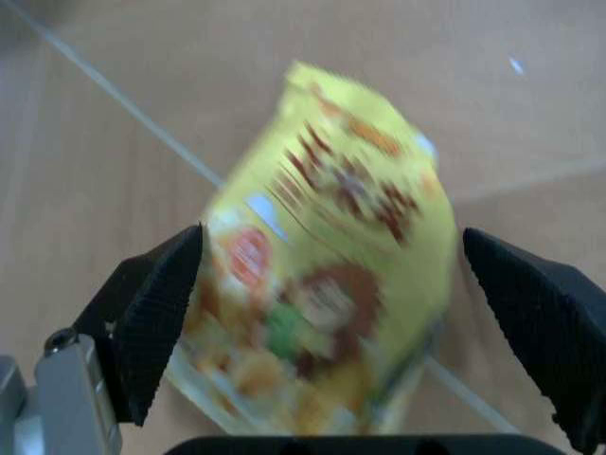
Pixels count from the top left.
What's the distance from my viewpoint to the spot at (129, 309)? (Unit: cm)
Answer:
Approx. 7.5 cm.
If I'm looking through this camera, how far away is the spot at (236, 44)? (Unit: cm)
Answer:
Approx. 17.7 cm.
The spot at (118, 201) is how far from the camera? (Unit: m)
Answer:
Approx. 0.153 m.
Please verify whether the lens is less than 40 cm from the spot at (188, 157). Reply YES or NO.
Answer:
YES.
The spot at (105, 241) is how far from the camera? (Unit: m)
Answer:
Approx. 0.147 m.
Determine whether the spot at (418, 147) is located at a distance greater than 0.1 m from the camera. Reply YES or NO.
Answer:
YES.
